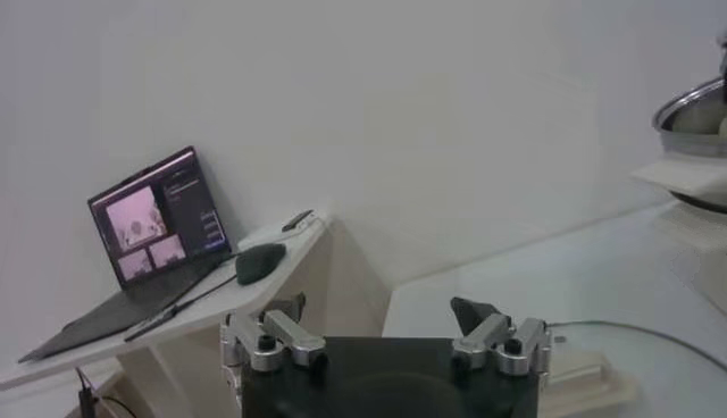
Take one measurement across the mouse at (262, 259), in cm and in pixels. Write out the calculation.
True size ≈ 8.5 cm
Edge pixels: (237, 273), (285, 248)
Size in the image = √((285 - 237)² + (273 - 248)²) = 54 px
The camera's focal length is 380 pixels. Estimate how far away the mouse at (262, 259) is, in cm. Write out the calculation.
Depth = focal length · true size / size in the image = 380 · 8.5 / 54 = 59.8 cm
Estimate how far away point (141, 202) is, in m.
0.869
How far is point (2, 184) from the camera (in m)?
0.955
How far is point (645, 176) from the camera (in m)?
0.353
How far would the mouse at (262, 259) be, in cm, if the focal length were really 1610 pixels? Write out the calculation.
Depth = focal length · true size / size in the image = 1610 · 8.5 / 54 = 253.4 cm
